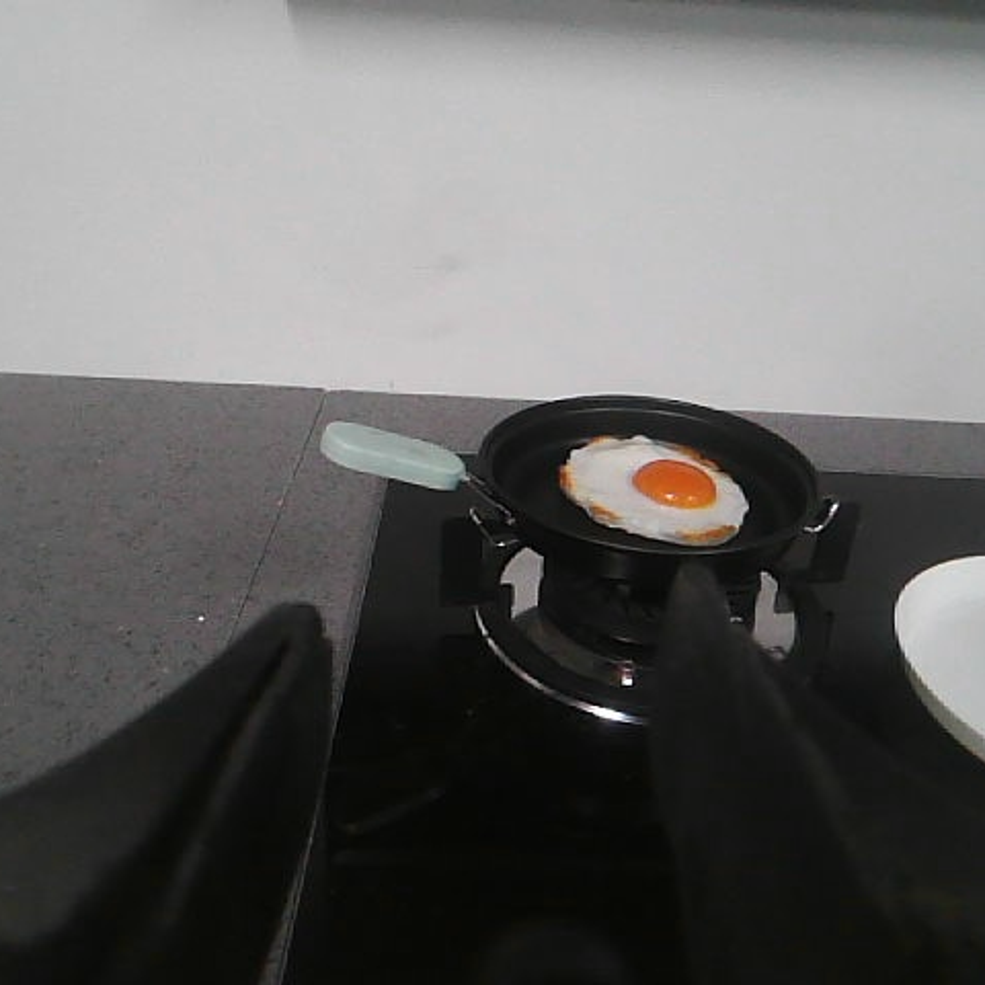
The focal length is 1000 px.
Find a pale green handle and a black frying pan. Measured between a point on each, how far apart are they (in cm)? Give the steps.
Pale green handle: at (392, 454), depth: about 43.1 cm
Black frying pan: at (651, 561), depth: about 41.5 cm
Offset in the image plane: about 11.7 cm
Depth offset = 43.1 - 41.5 = 1.6 cm
Straight-line distance = sqrt(offset in the image plane^2 + depth offset^2) = sqrt(11.7^2 + 1.6^2) = 11.8 cm
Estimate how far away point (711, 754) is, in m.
0.104
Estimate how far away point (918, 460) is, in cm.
70.7
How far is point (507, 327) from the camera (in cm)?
74.0
